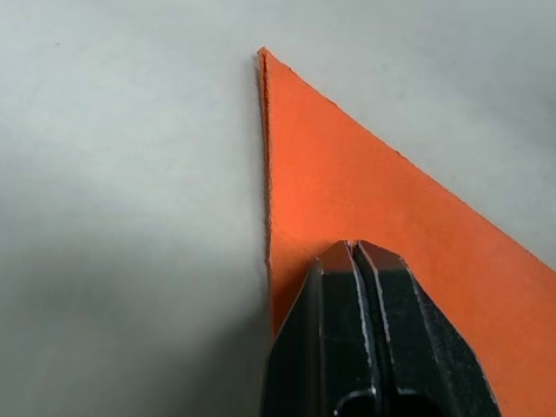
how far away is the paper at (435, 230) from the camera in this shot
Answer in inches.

about 4.1in

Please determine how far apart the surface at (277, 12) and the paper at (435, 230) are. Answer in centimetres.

about 7.9cm

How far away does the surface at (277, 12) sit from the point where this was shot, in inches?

about 5.4in

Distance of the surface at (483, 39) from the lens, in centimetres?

about 15.3cm

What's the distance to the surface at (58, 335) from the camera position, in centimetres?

about 8.2cm

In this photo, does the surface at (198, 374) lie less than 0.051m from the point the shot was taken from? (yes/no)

no

